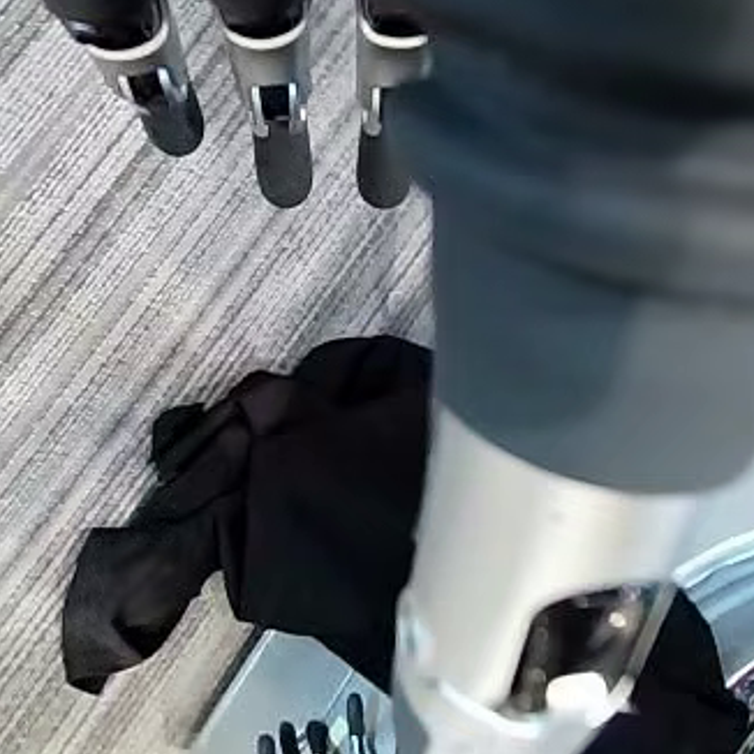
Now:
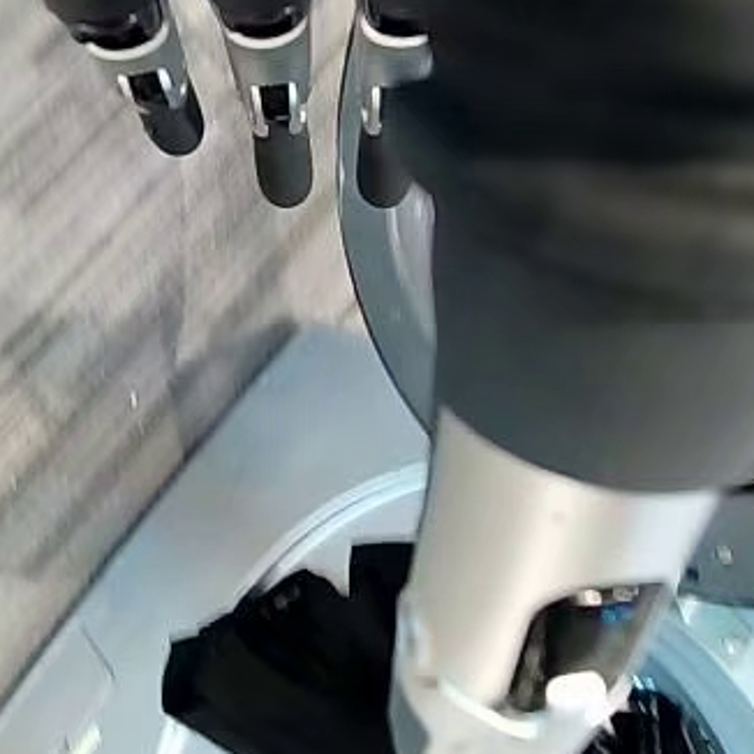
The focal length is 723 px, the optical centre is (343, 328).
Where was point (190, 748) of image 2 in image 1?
hidden
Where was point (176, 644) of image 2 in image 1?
hidden
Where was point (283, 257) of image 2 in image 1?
hidden
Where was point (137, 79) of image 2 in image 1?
on the gripper
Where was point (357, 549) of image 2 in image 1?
hidden
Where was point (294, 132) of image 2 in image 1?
on the gripper
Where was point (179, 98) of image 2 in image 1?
on the gripper
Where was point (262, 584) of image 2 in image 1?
hidden
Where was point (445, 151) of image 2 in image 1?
on the gripper
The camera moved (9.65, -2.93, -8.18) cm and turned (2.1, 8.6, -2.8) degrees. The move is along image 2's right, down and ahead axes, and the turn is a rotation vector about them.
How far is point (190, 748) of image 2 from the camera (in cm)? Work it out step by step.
In image 1: hidden, so can't triangulate
Depth ~ 48.3 cm
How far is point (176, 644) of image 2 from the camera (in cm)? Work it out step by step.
In image 1: hidden, so can't triangulate
Depth ~ 52.9 cm
